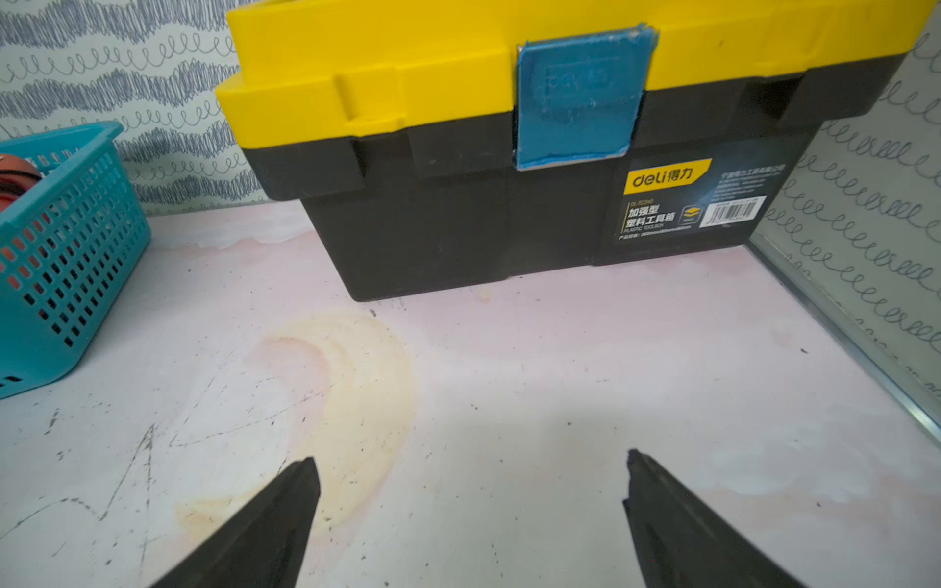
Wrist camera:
wrist-cam TCP alignment to the yellow-lidded black toolbox @ (509, 153): right: 0.9 in, then up: 2.7 in
forward gap from the jaw tips along the gripper's axis to the yellow-lidded black toolbox @ (509, 153): 5.1 in
